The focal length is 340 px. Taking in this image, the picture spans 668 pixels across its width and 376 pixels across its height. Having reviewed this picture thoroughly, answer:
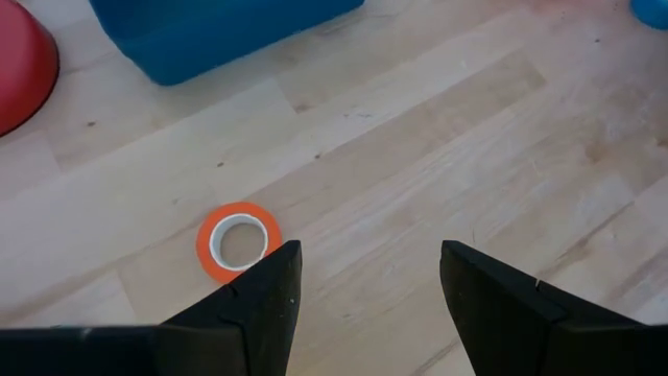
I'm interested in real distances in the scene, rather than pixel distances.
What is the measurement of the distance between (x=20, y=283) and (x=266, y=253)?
0.183m

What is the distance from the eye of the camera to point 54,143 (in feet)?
0.920

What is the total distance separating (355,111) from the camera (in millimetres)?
320

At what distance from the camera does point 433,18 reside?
365 millimetres

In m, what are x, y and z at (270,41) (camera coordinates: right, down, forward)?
(-0.064, -0.146, 0.327)

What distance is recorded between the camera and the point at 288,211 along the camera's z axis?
0.932ft

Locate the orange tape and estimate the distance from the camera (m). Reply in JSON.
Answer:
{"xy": [239, 242], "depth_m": 0.270}

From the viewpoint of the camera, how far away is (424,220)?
0.294 metres

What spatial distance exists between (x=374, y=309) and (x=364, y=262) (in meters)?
0.037

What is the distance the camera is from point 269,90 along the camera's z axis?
0.317 m

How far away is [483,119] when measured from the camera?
0.332 metres

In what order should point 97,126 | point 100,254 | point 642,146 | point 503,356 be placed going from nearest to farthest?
point 503,356 < point 100,254 < point 97,126 < point 642,146

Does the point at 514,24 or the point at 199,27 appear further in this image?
the point at 514,24

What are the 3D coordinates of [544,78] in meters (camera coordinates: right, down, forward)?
(0.220, -0.119, 0.355)

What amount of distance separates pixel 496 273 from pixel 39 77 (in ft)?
1.201

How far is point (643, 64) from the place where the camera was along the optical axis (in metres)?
0.375

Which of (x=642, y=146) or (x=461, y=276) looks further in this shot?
(x=642, y=146)

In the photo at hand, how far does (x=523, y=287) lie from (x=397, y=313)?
0.694ft
